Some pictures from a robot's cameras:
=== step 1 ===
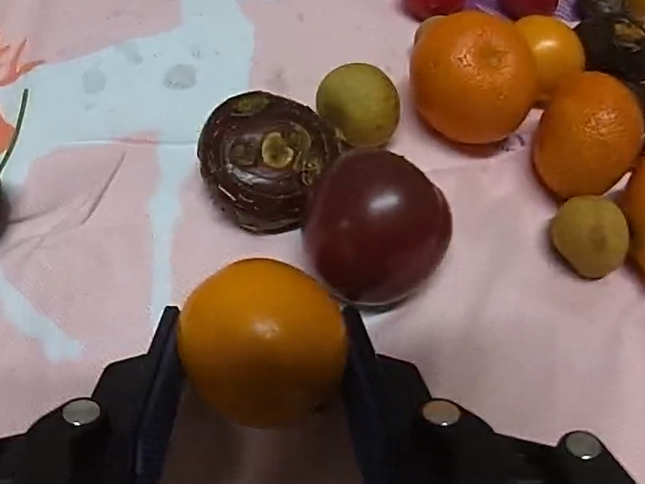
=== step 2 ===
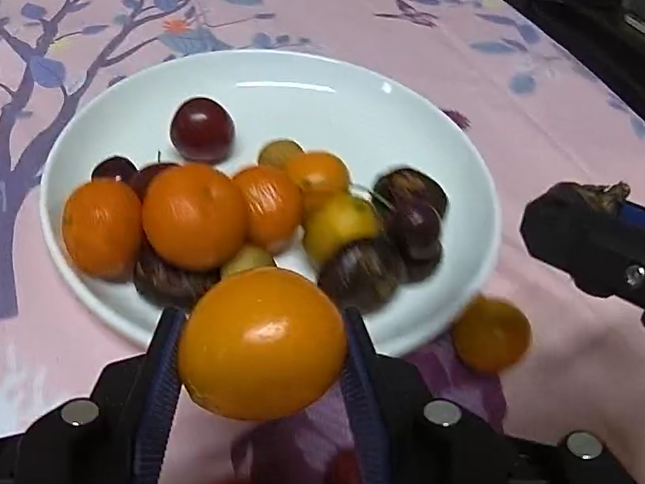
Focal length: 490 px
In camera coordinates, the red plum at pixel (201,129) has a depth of 28.1 cm.
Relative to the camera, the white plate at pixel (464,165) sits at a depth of 28.3 cm.
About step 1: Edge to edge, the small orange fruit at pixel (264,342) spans 3.5 cm.
